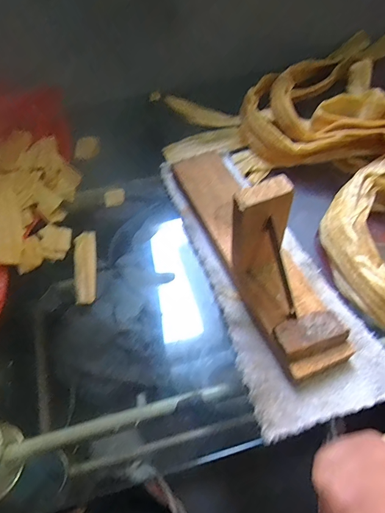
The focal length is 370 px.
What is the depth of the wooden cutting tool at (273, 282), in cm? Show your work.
Edges: (213, 152), (332, 368)
True size parallel to the image plane ≈ 22.8 cm
Size in pixels = √((332 - 213)² + (368 - 152)²) = 247 px
Distance from the camera = focal length × true size / size in pixels = 370 × 22.8 / 247 = 34.2 cm
